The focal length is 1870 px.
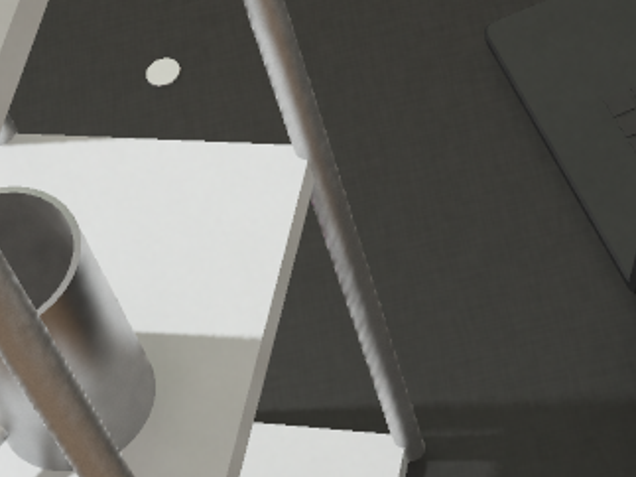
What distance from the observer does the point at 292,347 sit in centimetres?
116.2

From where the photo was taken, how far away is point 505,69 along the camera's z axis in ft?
4.08

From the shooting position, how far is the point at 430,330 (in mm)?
1150

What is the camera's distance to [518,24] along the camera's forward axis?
1.26 m
